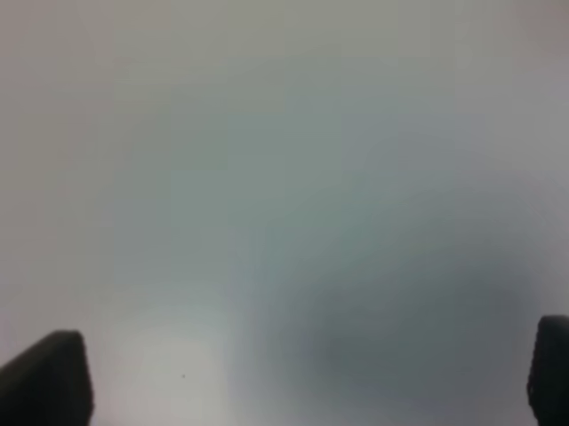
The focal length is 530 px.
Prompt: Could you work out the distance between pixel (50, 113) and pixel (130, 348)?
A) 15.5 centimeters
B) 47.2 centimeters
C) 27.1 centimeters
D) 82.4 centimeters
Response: A

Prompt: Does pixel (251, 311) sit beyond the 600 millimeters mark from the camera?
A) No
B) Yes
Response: A

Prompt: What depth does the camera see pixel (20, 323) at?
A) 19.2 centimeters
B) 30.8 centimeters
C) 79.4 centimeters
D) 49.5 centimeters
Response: B

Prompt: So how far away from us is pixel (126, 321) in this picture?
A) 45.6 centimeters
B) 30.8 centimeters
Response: B

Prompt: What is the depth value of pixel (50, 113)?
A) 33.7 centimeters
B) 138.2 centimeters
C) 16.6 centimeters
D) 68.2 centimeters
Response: A

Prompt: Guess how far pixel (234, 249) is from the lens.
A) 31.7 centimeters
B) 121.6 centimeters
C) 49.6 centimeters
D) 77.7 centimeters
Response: A

